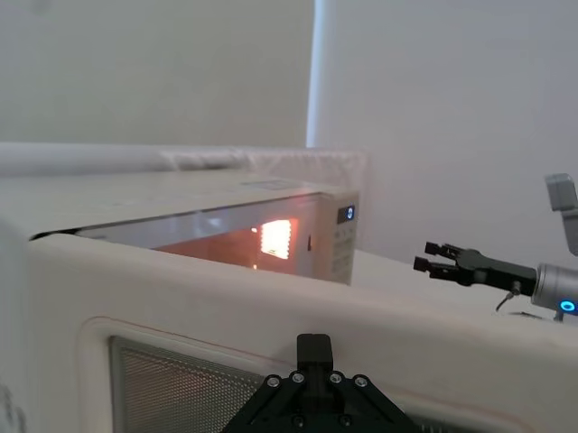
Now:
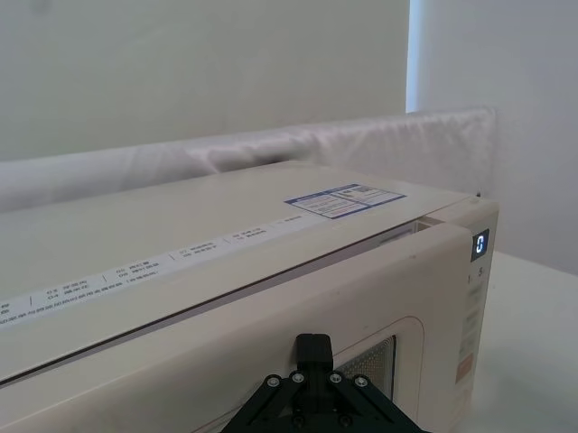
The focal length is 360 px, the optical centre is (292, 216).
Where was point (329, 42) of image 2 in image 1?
[254, 90]
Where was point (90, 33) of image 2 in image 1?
[88, 59]
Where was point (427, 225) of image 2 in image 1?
[323, 196]
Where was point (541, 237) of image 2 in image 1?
[397, 245]
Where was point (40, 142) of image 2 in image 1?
[37, 133]
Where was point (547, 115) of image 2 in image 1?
[399, 159]
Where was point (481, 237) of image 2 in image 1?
[350, 209]
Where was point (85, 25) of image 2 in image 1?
[85, 53]
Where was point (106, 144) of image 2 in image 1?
[86, 142]
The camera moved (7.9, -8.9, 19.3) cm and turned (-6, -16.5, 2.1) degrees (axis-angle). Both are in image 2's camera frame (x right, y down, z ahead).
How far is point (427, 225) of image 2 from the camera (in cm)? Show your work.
Same point in image 1: (323, 196)
Lens distortion: small
Corrected for the turn = (323, 196) rotated by (6, 16.5, -2.1) degrees = (433, 152)
Disparity in y = 152 - 225 = -73 px
Pixels from centre = 152 - 216 = -64 px
Depth = (focal length * move down - pixels from centre * move ahead) / disparity = (360 * (-8.9) - (-64) * 19.3) / (-73) = (-3204 - (-1235.2)) / (-73) = -1968.8 / (-73) = 27.0 cm
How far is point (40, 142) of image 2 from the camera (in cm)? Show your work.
Same point in image 1: (37, 133)
Lens distortion: small
Corrected for the turn = (37, 133) rotated by (6, 16.5, -2.1) degrees = (162, 114)
Disparity in x = 162 - 40 = 122 px
Pixels from centre = 162 - 292 = -130 px
Depth = (focal length * move right - pixels from centre * move ahead) / disparity = (360 * 7.9 - (-130) * 19.3) / 122 = (2844 - (-2509)) / 122 = 5353 / 122 = 43.9 cm
